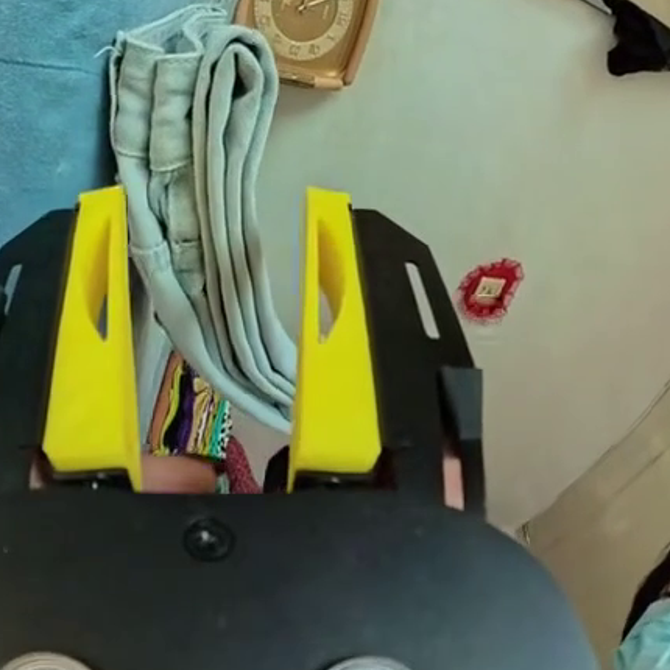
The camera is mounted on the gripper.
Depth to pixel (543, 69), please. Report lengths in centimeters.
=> 153.4
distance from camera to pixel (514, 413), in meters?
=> 2.948
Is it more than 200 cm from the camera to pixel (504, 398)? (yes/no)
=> Yes
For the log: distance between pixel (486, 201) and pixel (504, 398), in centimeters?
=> 139.6
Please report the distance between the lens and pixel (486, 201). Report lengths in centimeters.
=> 189.4
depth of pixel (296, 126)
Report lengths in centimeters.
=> 154.4
